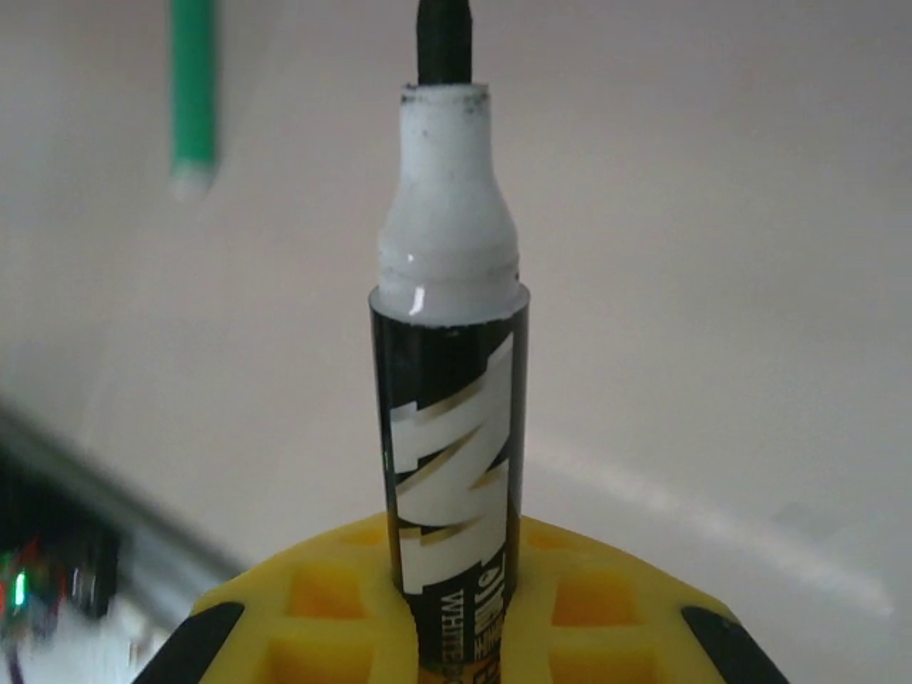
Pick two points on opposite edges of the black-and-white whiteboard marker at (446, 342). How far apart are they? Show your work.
Physical size ≈ 1.5 cm
Edge pixels: (375, 342), (526, 342)
Size in the image = 526 - 375 = 151 px
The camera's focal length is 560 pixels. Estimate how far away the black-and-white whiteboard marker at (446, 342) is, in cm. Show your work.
Distance from the camera = focal length × physical size / size in the image = 560 × 1.5 / 151 = 5.6 cm
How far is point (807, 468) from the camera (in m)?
0.145
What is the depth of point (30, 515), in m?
0.341
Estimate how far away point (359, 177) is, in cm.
20.0
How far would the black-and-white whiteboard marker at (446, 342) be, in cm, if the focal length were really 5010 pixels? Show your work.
Distance from the camera = focal length × physical size / size in the image = 5010 × 1.5 / 151 = 49.8 cm
